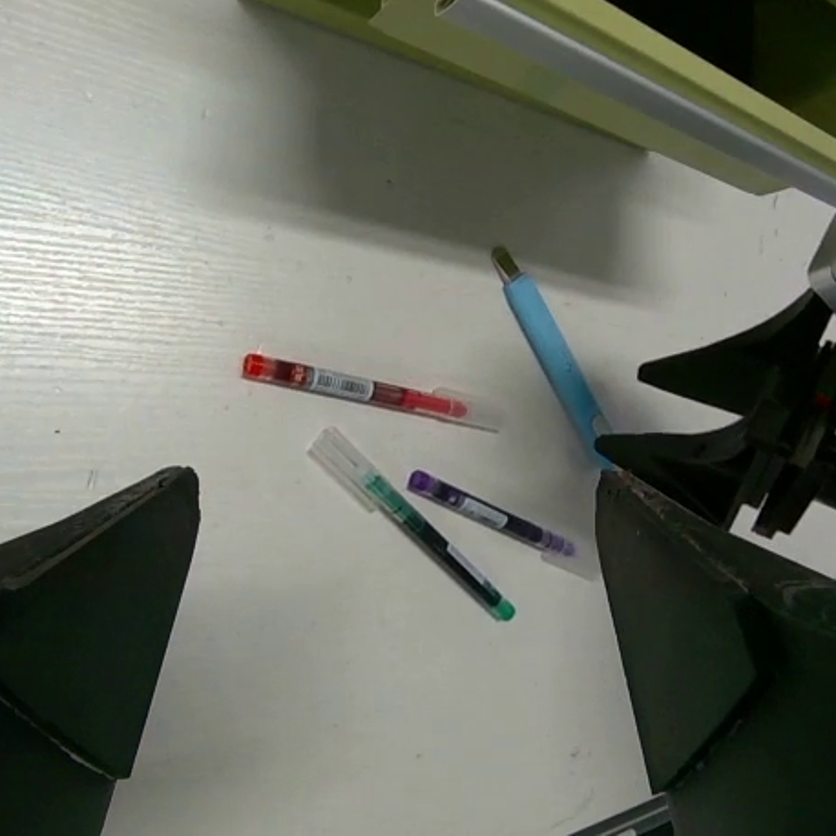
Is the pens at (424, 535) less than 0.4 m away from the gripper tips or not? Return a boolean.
true
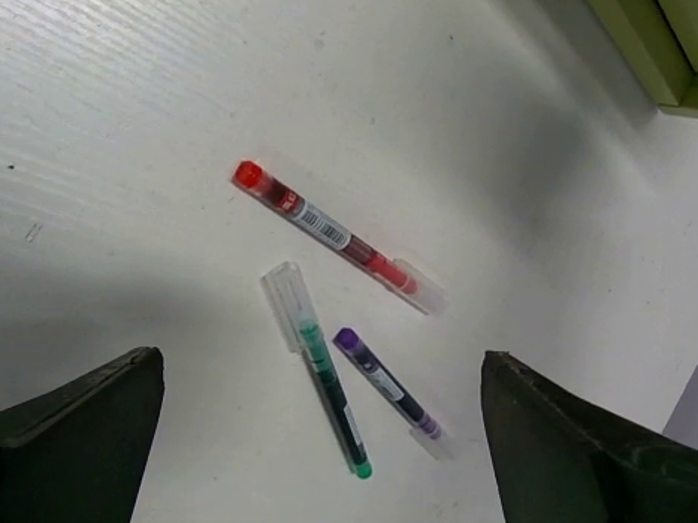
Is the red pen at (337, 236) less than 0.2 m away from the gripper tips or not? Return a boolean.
true
